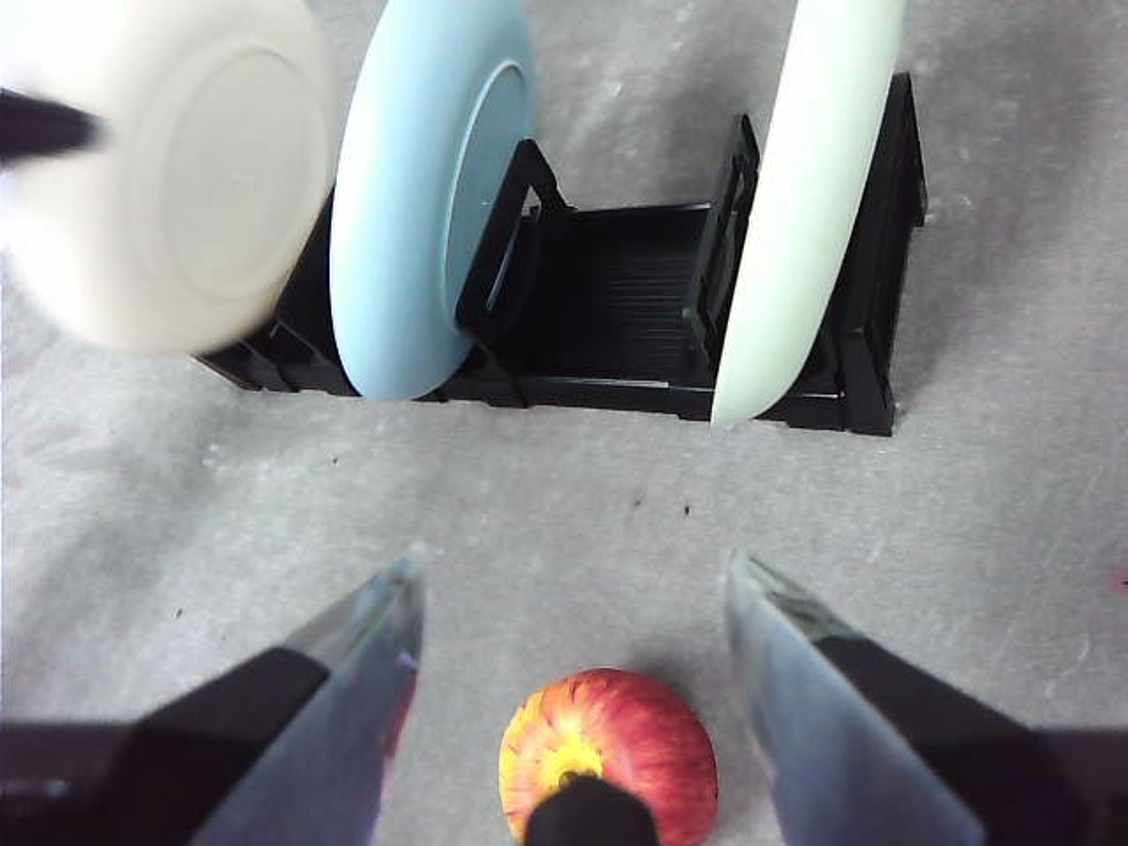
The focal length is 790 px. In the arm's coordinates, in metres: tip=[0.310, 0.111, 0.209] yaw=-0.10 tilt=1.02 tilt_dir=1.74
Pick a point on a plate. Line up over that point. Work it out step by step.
Plate: pixel (445, 101)
Spot straight below the gripper: (787, 780)
Error right in the image ≈ -0.062 m
Error up in the image ≈ 0.198 m
Image right, in the arm's axes = (cos(yaw), sin(yaw)) = (cos(-0.10), sin(-0.10)) = (0.995, -0.100)
Image up, in the arm's axes = (-sin(yaw), cos(yaw)) = (0.100, 0.995)
Move = error right × image right + error up × image up = -0.062 × (0.995, -0.100) + 0.198 × (0.100, 0.995) = (-0.042, 0.203) m
Target = tip + move = (0.310, 0.111) + (-0.042, 0.203) = (0.268, 0.314) m
Length of the move = √((-0.042)² + 0.203²) = 0.207 m
Already lined up (within 0.02 m)? 0.207 ≥ 0.02, so no
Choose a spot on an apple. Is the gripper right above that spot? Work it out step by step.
Apple: pixel (617, 727)
Spot straight below the gripper: (787, 780)
Error right in the image ≈ -0.041 m
Error up in the image ≈ 0.007 m
Image right, in the arm's axes = (cos(yaw), sin(yaw)) = (cos(-0.10), sin(-0.10)) = (0.995, -0.100)
Image up, in the arm's axes = (-sin(yaw), cos(yaw)) = (0.100, 0.995)
Move = error right × image right + error up × image up = -0.041 × (0.995, -0.100) + 0.007 × (0.100, 0.995) = (-0.040, 0.011) m
Target = tip + move = (0.310, 0.111) + (-0.040, 0.011) = (0.270, 0.122) m
Length of the move = √((-0.040)² + 0.011²) = 0.041 m
Lined up (within 0.02 m)? 0.041 ≥ 0.02, so no
